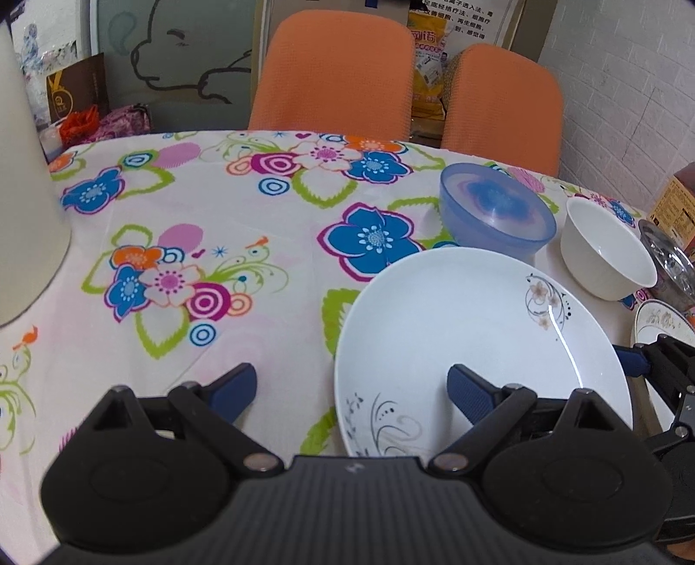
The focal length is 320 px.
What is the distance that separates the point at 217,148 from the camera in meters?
0.292

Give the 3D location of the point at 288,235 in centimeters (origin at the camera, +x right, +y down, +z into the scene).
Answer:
(-4.9, -3.7, 22.1)

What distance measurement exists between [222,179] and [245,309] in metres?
0.145

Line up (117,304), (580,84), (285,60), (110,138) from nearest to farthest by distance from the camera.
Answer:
(117,304), (285,60), (580,84), (110,138)

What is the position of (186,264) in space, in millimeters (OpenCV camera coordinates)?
(-113, -16, 190)

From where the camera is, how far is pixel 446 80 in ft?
3.066

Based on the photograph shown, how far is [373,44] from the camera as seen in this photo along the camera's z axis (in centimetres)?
57.3

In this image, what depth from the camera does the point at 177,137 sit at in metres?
0.305

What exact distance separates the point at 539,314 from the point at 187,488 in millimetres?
196

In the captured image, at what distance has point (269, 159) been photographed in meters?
0.285

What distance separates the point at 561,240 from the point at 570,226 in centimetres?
2.6

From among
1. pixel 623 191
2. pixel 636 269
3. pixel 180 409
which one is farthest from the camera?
pixel 623 191

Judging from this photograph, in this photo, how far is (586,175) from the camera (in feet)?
2.551

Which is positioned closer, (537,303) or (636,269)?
(537,303)

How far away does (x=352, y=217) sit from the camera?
0.244m

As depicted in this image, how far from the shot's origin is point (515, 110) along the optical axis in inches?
26.88

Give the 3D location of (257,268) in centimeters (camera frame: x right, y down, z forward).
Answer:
(-6.4, -1.3, 19.8)

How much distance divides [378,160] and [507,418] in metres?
0.289

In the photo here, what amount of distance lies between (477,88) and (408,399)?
79.5cm

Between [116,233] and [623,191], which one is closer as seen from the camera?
[116,233]

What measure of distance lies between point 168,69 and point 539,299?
1.463 meters

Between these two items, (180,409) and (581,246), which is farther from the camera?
(581,246)

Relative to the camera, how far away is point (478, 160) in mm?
361
